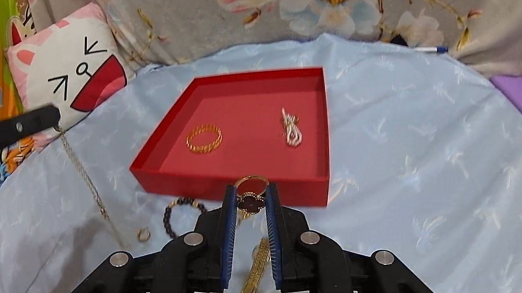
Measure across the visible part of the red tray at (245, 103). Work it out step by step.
True span: about 25.5 cm
Edge pixels: (150, 137), (328, 137)
Apparent span = 328 - 150 = 178 px
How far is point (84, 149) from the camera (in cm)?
43.1
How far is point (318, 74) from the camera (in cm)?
39.7
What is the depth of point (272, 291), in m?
0.186
